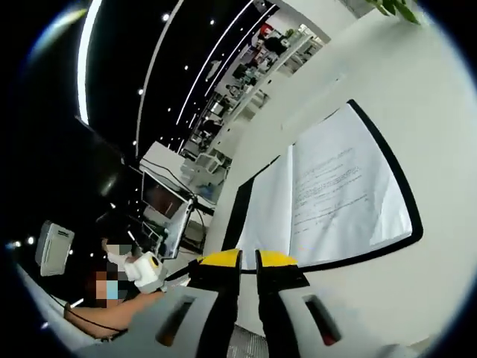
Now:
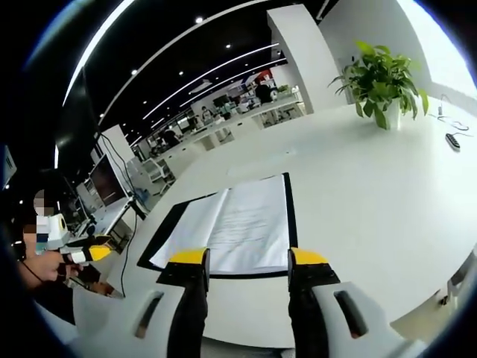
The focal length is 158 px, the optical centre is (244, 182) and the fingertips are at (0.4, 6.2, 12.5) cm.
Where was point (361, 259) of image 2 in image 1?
out of view
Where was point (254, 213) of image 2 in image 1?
[338, 163]
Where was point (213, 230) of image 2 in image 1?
[293, 203]
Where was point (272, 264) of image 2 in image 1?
[392, 233]
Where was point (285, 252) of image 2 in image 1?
[403, 208]
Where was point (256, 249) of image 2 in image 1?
[360, 215]
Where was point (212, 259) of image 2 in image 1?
[306, 246]
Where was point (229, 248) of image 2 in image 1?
[324, 224]
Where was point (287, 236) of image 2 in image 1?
[395, 182]
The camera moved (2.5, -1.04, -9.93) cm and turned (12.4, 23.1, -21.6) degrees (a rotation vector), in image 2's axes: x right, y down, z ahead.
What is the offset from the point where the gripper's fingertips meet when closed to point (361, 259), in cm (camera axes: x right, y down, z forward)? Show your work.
In image 1: out of view, so can't triangulate
Depth ≈ 17.0 cm
Right of the camera ≈ 17.9 cm
Down from the camera ≈ 11.9 cm
Offset = (right, down, depth) − fingertips = (17.9, 11.9, 17.0) − (0.4, 6.2, 12.5) = (17.5, 5.7, 4.5) cm
Between the fingers? no
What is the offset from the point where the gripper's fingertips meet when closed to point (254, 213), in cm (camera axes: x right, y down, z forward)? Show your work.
In image 1: (338, 163)
Lens distortion: too large to triangulate
Depth ≈ 36.6 cm
Right of the camera ≈ 2.3 cm
Down from the camera ≈ 7.4 cm
Offset = (right, down, depth) − fingertips = (2.3, 7.4, 36.6) − (0.4, 6.2, 12.5) = (1.9, 1.2, 24.1) cm
Between the fingers? no
